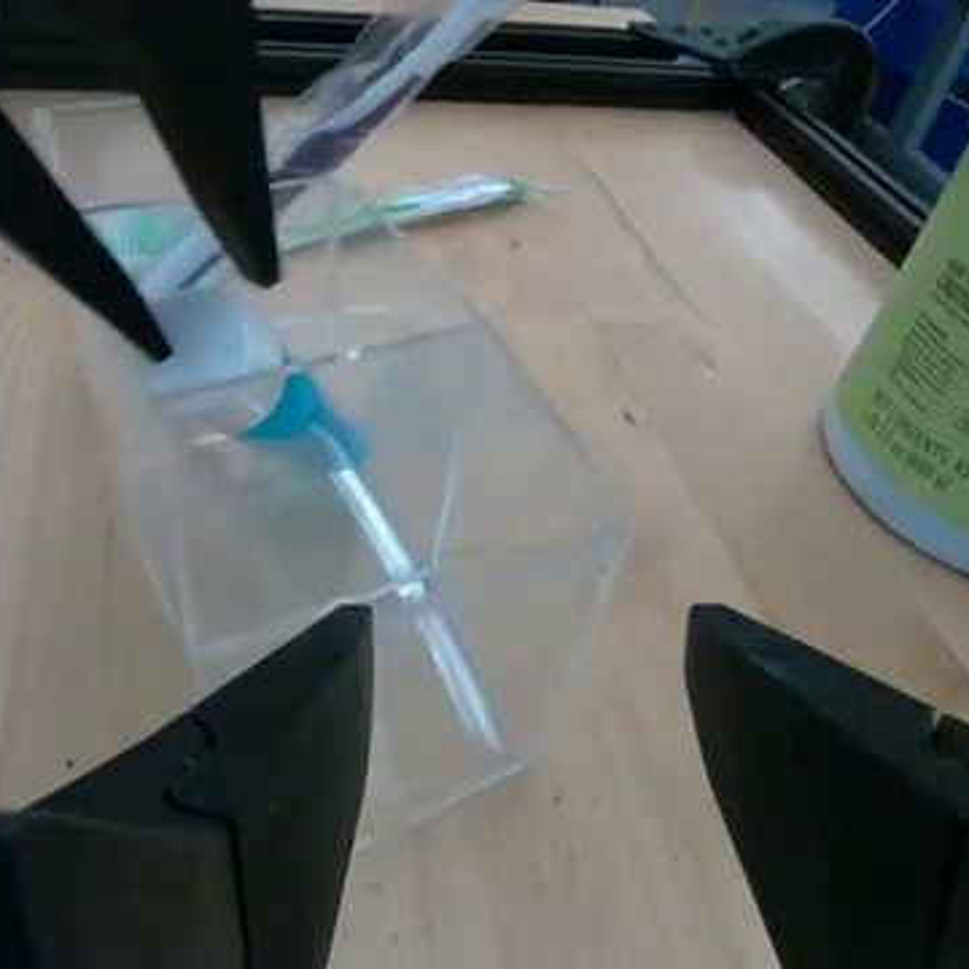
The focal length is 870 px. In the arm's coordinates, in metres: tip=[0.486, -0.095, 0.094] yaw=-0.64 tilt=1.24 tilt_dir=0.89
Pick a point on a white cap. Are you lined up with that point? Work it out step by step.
White cap: at (211, 340)
Spot straight below the gripper: (453, 933)
Error right in the image ≈ -0.054 m
Error up in the image ≈ 0.069 m
Image right, in the arm's axes = (cos(yaw), sin(yaw)) = (cos(-0.64), sin(-0.64)) = (0.802, -0.597)
Image up, in the arm's axes = (-sin(yaw), cos(yaw)) = (0.597, 0.802)
Move = error right × image right + error up × image up = -0.054 × (0.802, -0.597) + 0.069 × (0.597, 0.802) = (-0.002, 0.088) m
Target = tip + move = (0.486, -0.095) + (-0.002, 0.088) = (0.484, -0.007) m
Distance to move = √((-0.002)² + 0.088²) = 0.088 m
Lined up (within 0.02 m)? 0.088 ≥ 0.02, so no
